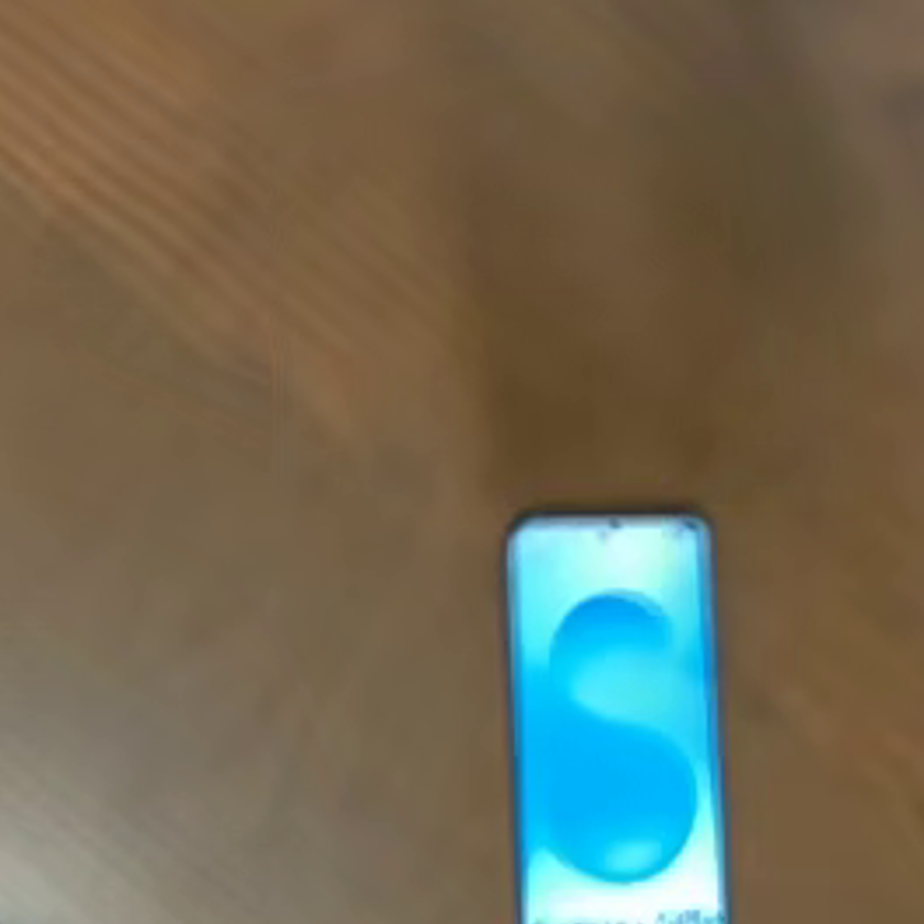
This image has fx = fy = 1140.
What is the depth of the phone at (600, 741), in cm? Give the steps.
Physical span ≈ 7.4 cm
Edge pixels: (516, 745), (719, 737)
Apparent span = sqrt((719 - 516)^2 + (745 - 737)^2) = 203 px
Distance from the camera = focal length * physical span / apparent span = 1140 * 7.4 / 203 = 41.6 cm
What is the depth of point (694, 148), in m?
0.448
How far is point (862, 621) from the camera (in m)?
0.438
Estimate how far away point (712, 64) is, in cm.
45.4
